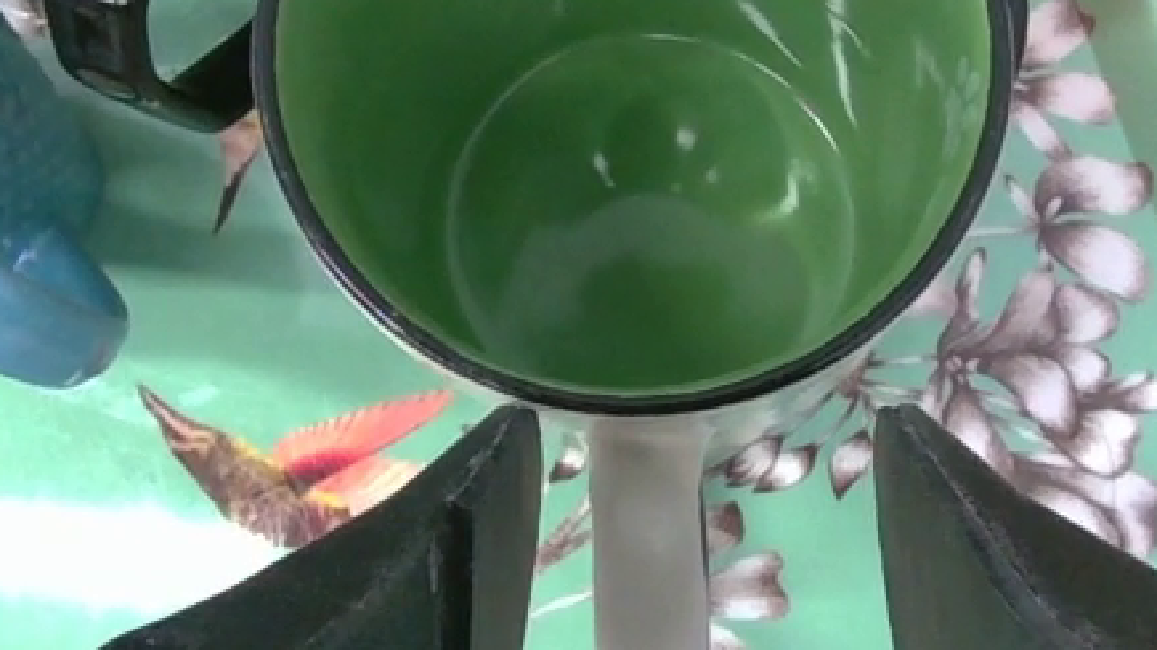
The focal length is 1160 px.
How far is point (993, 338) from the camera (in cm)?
26.0
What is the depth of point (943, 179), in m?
0.165
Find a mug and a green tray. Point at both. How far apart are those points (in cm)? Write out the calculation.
Mug: pixel (638, 25), depth ~ 24.7 cm
Green tray: pixel (22, 529), depth ~ 24.5 cm
Offset across the image ~ 17.0 cm
Depth offset = 24.7 - 24.5 = 0.2 cm
Straight-line distance = sqrt(offset across the image**2 + depth offset**2) = sqrt(17.0**2 + 0.2**2) = 17.0 cm
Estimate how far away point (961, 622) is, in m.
0.095
